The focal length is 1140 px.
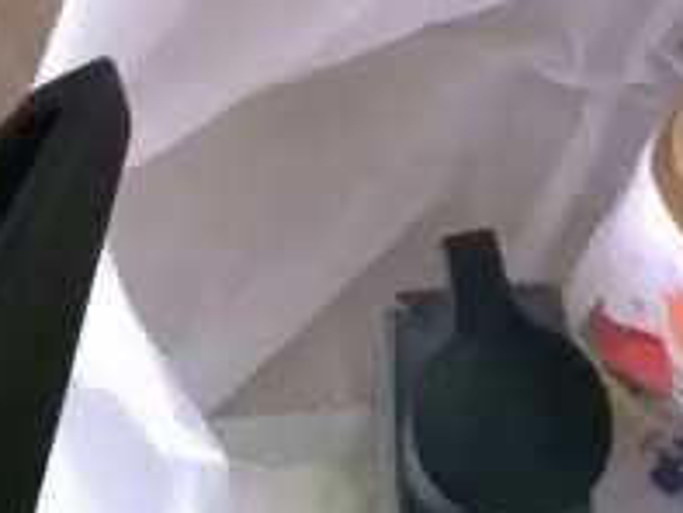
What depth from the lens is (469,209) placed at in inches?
12.40

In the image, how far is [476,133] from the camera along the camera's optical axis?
1.043 ft

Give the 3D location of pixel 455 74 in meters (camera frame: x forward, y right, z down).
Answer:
(0.321, 0.034, -0.053)

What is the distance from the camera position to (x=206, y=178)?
0.316 metres

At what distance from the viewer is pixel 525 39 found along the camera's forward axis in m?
0.324

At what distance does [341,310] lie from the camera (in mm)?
308

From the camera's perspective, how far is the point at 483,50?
0.324 m

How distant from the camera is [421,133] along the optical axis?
318 mm

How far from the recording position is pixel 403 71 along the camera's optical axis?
322 mm

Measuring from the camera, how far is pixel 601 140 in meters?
0.318
